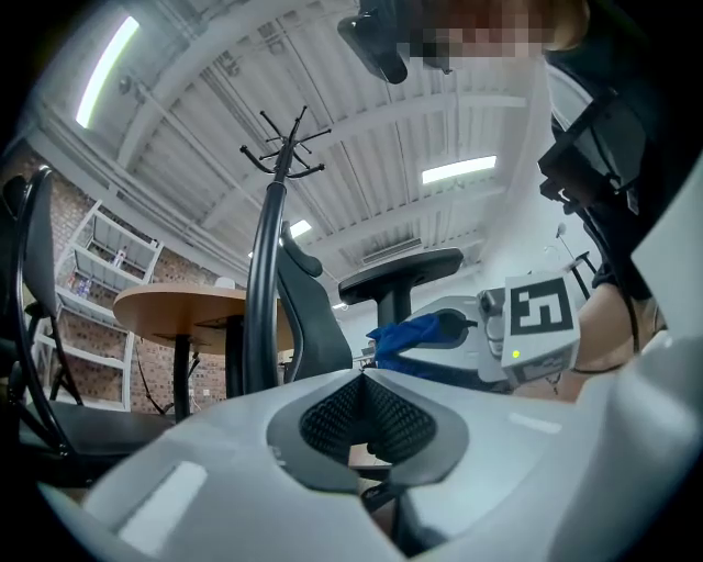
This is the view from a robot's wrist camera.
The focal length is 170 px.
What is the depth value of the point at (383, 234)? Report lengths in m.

3.46

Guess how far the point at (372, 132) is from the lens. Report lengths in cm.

167

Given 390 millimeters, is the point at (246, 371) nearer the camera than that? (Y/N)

Y

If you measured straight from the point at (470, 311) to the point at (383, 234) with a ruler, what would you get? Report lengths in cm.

351

